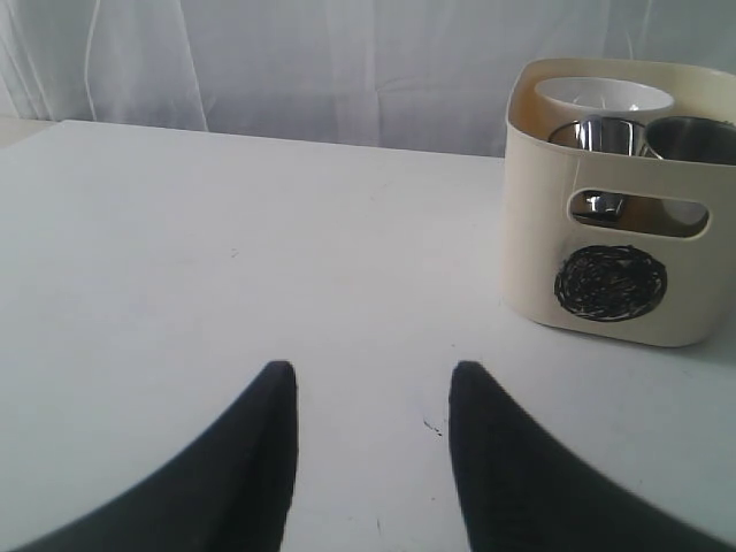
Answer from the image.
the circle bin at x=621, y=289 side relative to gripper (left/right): right
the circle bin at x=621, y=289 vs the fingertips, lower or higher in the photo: higher
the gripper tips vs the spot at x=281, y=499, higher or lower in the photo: higher
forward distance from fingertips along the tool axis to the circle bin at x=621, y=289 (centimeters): 27.4
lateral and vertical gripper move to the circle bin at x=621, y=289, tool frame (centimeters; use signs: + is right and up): [18.2, -9.8]
